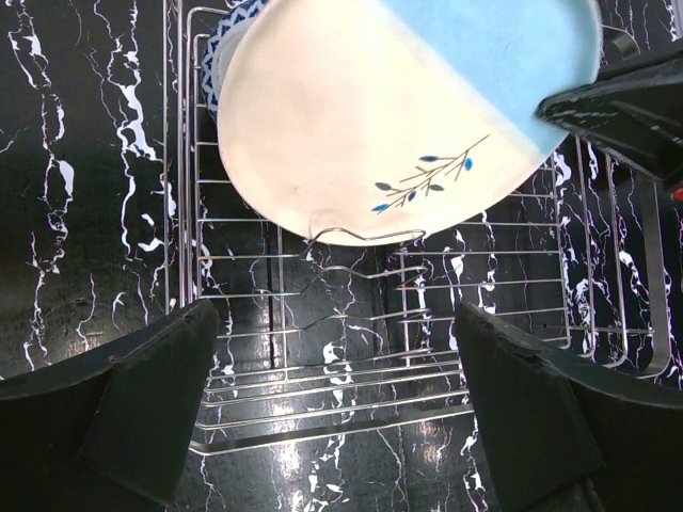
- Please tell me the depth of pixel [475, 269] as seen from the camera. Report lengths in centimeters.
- About 42.8 centimeters.
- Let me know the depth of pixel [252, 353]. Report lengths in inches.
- Around 13.6 inches.
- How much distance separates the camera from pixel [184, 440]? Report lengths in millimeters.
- Approximately 118 millimeters.
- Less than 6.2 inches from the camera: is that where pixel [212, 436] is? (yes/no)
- No.
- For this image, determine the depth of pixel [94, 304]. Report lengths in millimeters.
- The camera is 308 millimeters from pixel [94, 304].
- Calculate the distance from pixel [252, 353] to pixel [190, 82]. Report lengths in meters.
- 0.232 meters or so.
